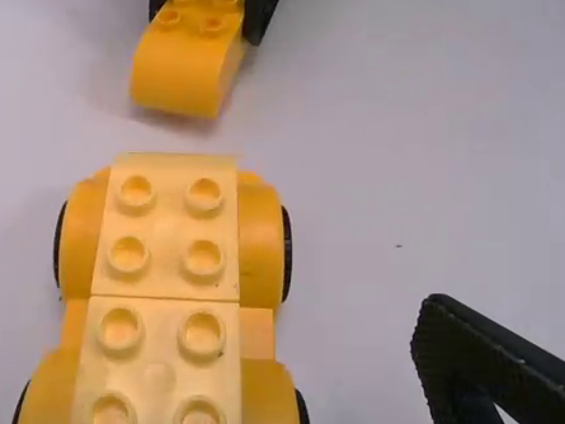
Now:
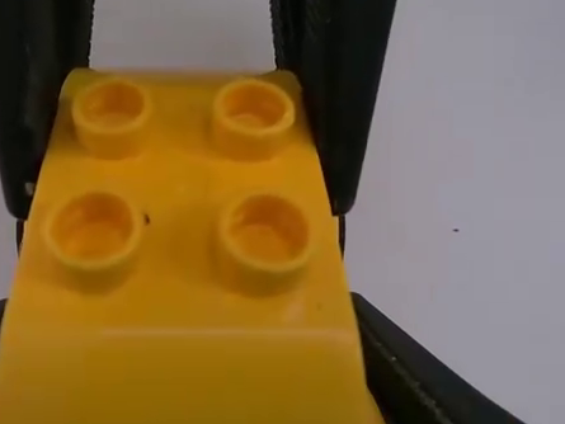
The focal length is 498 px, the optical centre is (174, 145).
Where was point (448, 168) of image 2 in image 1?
[405, 194]
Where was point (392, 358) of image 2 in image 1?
on the gripper
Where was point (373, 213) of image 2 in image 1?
[337, 232]
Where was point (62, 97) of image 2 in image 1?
moved
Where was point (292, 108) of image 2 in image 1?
moved
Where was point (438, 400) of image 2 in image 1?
on the gripper
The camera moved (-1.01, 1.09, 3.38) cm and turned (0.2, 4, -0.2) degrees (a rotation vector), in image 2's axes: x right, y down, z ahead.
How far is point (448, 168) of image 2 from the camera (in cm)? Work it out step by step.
Match in image 1: (405, 194)
Lens distortion: small
With the camera's turn undone = (405, 194) rotated by (-0.2, -4, 0.2) degrees = (364, 195)
Parallax in x = 364 - 448 = -84 px
Pixels from centre = 364 - 174 = 190 px
Depth = (focal length * move right - pixels from centre * move ahead) / parallax = (498 * (-1.01) - 190 * 3.38) / (-84) = (-502.98 - 642.2) / (-84) = -1145.18 / (-84) = 13.6 cm
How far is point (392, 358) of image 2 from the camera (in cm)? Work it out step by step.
Match in image 1: it moves with the camera, so can't triangulate
Depth by eye ~ 6.3 cm
